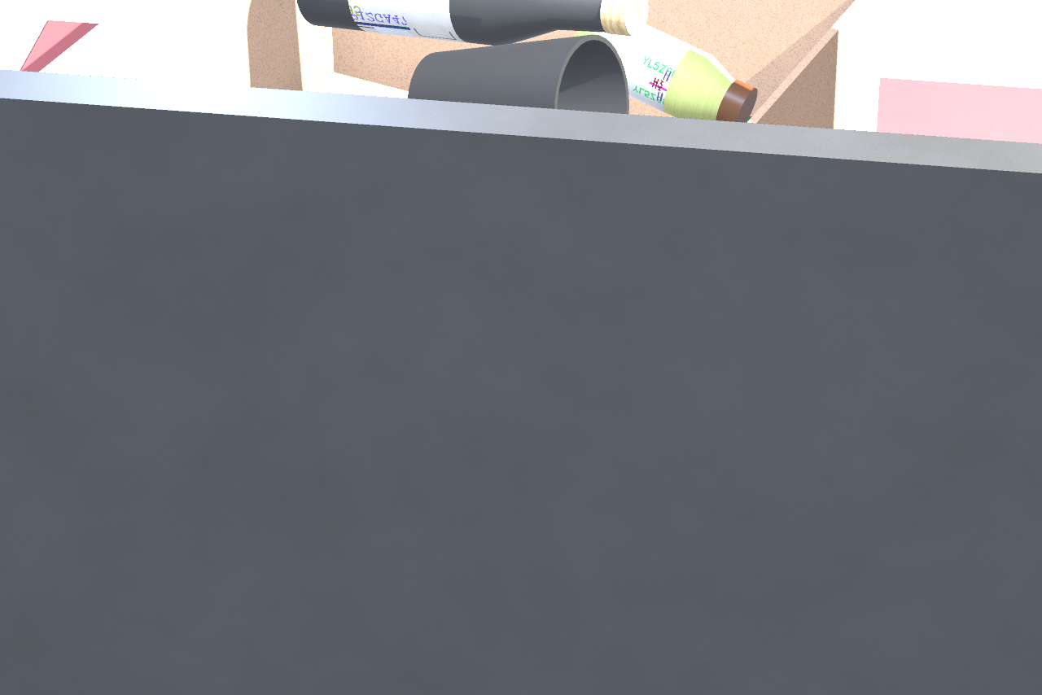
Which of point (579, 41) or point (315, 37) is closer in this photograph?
point (579, 41)

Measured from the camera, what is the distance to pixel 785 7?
207.3cm

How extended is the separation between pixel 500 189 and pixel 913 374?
166 mm

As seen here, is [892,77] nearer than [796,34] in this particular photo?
No

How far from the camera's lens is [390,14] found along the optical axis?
208.0 centimetres

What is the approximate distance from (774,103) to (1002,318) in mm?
732

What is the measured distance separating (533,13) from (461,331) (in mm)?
832

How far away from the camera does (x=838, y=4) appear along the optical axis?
2053 millimetres

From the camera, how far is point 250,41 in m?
2.156

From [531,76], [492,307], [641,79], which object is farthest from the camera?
[641,79]

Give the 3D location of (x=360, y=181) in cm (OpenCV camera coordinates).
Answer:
(-5.8, -6.0, 119.8)

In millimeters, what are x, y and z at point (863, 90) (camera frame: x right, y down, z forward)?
(212, -159, 2050)

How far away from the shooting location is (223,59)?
213.0 centimetres

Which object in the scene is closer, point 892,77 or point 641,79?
point 641,79

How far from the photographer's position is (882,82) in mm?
2262

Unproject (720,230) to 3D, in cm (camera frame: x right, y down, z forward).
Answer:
(7.1, -4.2, 118.7)

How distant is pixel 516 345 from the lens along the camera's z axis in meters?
1.229

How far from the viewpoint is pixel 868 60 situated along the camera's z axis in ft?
6.705

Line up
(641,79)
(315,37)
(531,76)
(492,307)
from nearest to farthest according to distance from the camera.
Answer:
(492,307) → (531,76) → (641,79) → (315,37)

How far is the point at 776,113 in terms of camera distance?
191.6 centimetres

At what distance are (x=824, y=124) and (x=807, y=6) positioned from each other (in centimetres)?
10.2

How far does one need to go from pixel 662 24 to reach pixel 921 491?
92.5 centimetres

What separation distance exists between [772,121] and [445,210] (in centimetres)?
73.9
